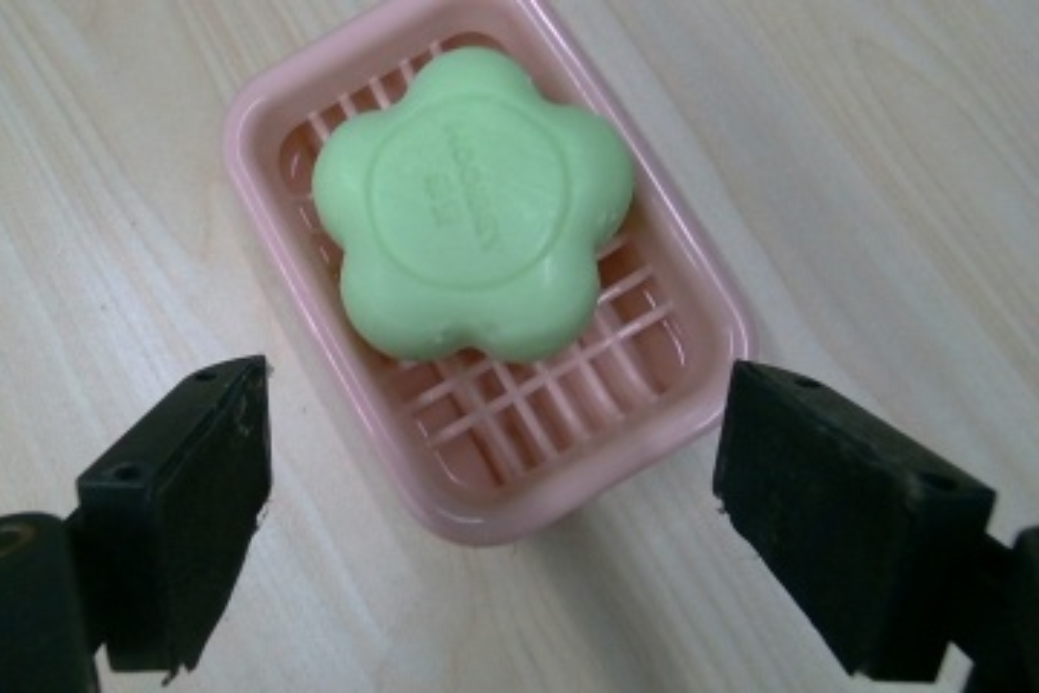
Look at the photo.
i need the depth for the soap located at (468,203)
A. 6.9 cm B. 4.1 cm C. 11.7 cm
C
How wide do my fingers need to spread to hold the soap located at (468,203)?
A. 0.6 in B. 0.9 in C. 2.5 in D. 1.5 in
C
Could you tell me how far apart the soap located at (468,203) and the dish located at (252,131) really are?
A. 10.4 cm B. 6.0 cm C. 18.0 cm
B
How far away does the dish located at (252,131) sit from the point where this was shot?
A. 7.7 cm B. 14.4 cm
B
